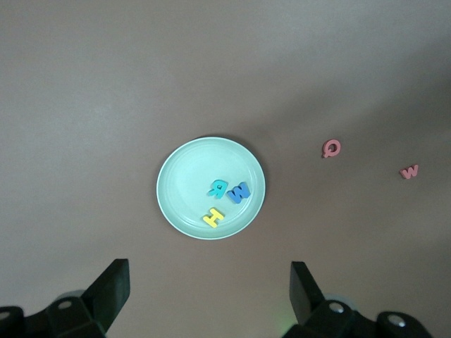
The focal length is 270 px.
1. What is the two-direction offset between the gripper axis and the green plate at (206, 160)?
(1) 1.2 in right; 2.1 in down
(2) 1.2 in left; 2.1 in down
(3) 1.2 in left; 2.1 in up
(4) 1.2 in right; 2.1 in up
(3)
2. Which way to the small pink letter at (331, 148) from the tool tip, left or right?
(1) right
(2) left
(1)
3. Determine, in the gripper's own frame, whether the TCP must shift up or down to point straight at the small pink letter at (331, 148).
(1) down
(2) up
(2)
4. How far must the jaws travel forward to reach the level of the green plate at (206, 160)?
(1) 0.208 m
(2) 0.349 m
(2)
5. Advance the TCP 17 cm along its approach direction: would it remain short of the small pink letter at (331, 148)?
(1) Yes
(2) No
(1)
